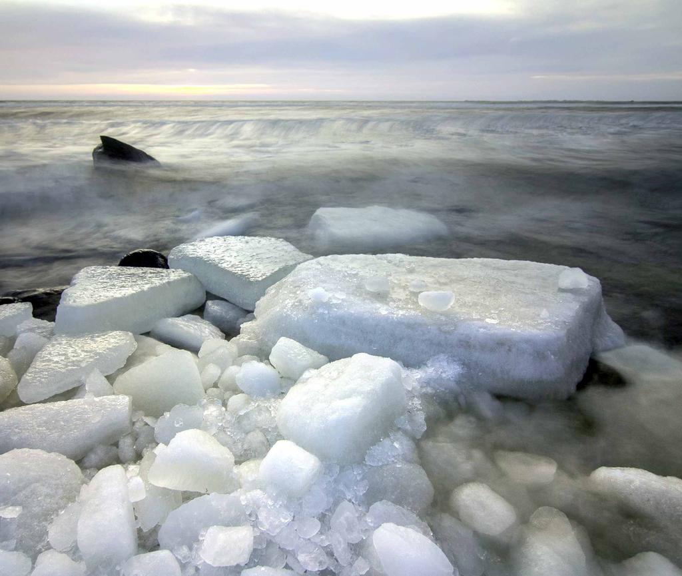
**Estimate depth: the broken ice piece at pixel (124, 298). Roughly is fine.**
approximately 2.0 metres

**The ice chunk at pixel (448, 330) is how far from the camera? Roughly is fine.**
approximately 1.7 metres

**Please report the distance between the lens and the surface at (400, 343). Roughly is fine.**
approximately 1.7 metres

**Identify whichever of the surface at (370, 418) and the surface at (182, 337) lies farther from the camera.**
the surface at (182, 337)

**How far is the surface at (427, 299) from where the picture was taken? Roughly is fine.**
approximately 1.8 metres

